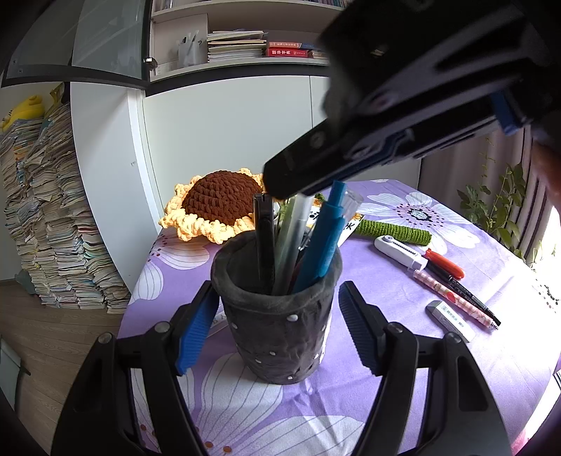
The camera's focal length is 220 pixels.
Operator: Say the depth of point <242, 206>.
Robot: Maybe 29.8 centimeters.
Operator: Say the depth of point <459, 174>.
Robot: Maybe 63.1 centimeters.
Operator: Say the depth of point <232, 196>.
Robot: Maybe 29.6 centimeters.
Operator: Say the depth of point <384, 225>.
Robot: Maybe 28.0 centimeters.
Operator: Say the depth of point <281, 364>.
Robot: Maybe 10.8 centimeters.
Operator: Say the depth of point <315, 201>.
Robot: Maybe 32.7 centimeters.
